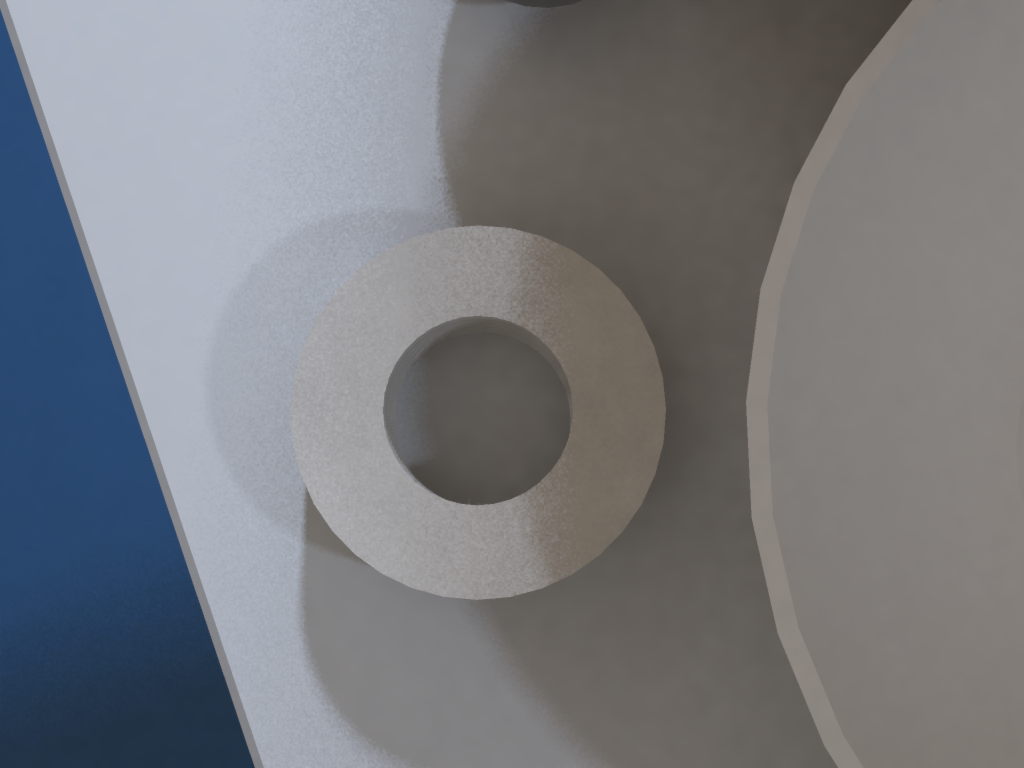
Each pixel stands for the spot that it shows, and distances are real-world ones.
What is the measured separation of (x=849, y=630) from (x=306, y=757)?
9.8cm

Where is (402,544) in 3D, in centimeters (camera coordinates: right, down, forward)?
(-1.8, 2.7, 23.3)

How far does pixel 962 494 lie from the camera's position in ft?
0.80

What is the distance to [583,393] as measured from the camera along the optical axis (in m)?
0.23

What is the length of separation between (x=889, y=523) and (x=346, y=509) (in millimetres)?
91

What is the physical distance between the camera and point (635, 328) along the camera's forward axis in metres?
0.24

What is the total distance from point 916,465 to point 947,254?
37 mm

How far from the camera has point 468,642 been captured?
0.25 meters

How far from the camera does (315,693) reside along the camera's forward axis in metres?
0.25

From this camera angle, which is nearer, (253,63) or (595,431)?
(595,431)

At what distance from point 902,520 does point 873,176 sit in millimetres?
59

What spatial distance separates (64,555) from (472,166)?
99.6 centimetres

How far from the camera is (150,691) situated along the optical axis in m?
1.15

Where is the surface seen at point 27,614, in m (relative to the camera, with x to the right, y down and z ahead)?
(-0.403, 0.192, 1.162)

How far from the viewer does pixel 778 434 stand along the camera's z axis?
20.5 cm

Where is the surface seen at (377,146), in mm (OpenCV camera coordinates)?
(-25, -44, 260)

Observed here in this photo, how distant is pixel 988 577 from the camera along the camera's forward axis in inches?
9.58

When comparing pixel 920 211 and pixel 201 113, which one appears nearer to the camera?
pixel 920 211

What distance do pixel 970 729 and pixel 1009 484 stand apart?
4.5 centimetres

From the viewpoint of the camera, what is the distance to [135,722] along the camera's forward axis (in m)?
1.15
